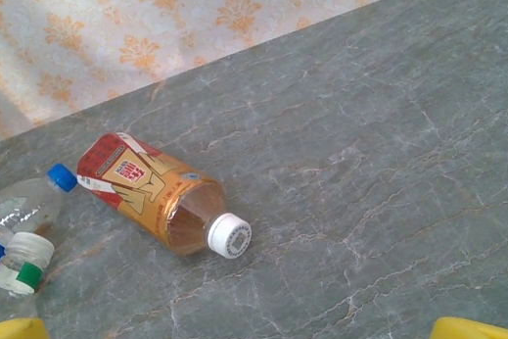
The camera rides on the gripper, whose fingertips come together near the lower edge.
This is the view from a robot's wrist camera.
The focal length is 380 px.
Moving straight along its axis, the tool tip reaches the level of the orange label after 22 centimetres.
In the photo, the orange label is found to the left of the gripper.
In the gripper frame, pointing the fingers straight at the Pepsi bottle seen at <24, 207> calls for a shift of 21 centimetres to the left and 11 centimetres down.
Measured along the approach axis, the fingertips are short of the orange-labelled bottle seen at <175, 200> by 18 centimetres.
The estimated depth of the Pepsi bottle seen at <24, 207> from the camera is 38 centimetres.
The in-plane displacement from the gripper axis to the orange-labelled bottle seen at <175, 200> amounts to 5 centimetres to the left and 6 centimetres down.
